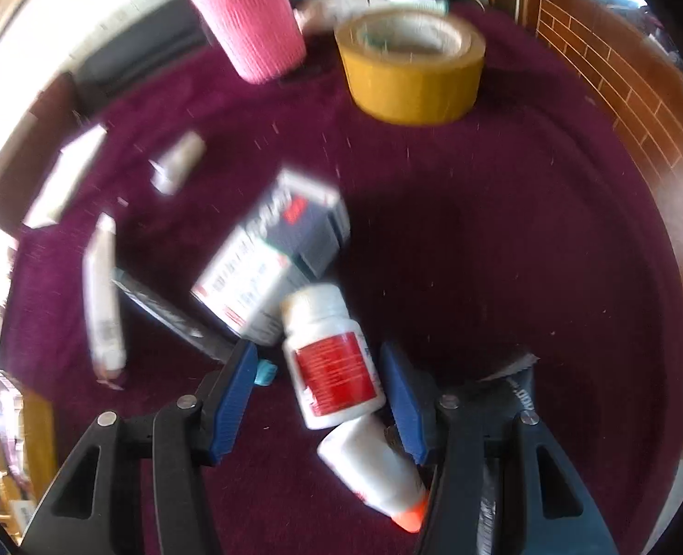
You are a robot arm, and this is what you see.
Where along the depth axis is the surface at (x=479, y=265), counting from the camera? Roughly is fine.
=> approx. 13 centimetres
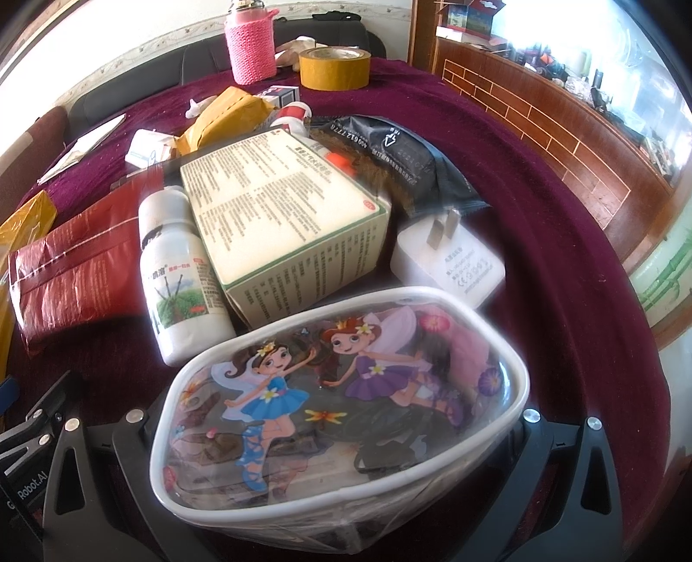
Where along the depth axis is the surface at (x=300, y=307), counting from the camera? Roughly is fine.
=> approx. 11 centimetres
